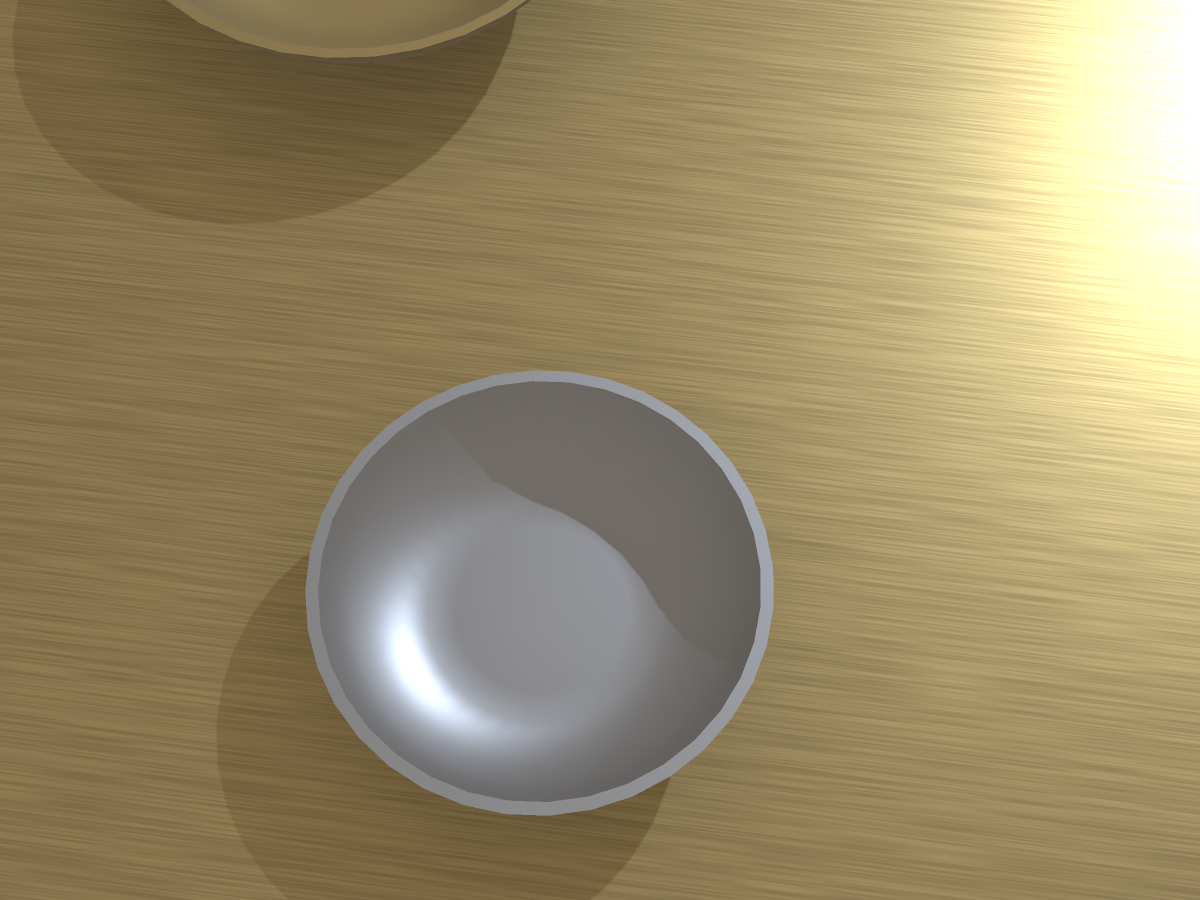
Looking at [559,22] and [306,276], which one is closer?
[306,276]

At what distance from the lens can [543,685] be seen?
374 millimetres

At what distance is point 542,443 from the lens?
39.3 centimetres

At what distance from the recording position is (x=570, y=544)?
15.31 inches

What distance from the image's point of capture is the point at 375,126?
1.460 ft

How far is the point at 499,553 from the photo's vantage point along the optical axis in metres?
0.39

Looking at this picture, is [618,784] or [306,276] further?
[306,276]

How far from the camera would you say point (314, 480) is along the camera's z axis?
1.313 ft

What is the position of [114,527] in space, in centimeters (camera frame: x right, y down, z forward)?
(-12.4, 2.0, 39.5)

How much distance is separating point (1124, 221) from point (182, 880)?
0.996ft

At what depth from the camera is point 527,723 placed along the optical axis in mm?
370

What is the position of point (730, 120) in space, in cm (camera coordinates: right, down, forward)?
(3.8, -9.5, 44.6)

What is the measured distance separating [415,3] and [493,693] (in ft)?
0.69

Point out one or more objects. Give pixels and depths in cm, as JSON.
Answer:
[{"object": "bowl", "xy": [539, 593], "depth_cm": 38.4}]

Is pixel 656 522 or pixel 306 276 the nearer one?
pixel 656 522

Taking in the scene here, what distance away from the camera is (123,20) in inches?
18.12

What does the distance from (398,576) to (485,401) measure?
49mm

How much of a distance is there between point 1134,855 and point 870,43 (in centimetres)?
24.0
